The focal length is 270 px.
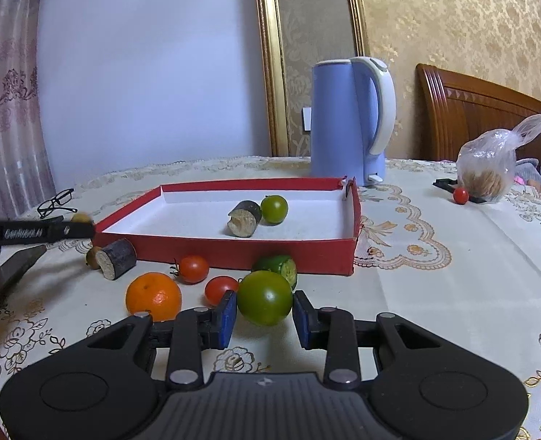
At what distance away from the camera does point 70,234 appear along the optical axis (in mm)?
172

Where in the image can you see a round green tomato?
[265, 298]

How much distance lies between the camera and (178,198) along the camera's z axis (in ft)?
1.47

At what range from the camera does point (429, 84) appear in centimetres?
85.3

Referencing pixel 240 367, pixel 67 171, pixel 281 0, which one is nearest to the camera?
pixel 240 367

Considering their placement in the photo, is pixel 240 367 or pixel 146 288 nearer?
pixel 240 367

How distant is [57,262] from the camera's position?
0.935 ft

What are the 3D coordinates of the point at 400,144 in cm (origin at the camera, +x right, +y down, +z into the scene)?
(54.9, -32.2, 102.0)

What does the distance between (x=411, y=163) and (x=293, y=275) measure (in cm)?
56.8

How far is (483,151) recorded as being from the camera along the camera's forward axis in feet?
1.03

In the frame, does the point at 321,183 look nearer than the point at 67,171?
Yes

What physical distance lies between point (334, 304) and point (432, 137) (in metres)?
1.01

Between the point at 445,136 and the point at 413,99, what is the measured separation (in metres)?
0.21

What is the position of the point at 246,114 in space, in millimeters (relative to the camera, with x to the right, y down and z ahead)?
(-94, -432, 1050)

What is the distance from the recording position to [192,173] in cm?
65.2

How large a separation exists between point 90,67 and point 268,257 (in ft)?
4.48

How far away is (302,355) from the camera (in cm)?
15.2

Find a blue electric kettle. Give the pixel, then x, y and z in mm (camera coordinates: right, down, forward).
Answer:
[352,121], at (140, -170, 429)

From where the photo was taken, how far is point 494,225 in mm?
280

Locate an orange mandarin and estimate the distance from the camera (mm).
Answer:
[154, 297], 175 mm

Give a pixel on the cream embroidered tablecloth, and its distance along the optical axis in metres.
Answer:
(448, 299), 0.179 metres
